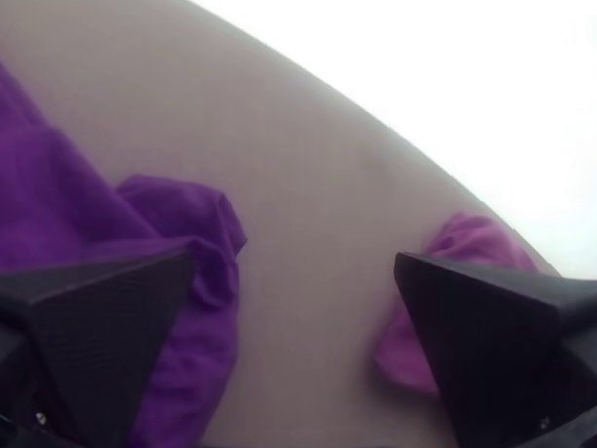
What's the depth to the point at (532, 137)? It's 378 mm away.
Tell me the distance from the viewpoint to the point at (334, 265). 202 mm from the camera.
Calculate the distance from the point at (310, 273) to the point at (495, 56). Somewhere around 363 mm.
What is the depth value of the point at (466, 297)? About 68 mm from the camera.
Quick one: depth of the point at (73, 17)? Close to 189 mm.
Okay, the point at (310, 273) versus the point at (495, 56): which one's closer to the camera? The point at (310, 273), I think.
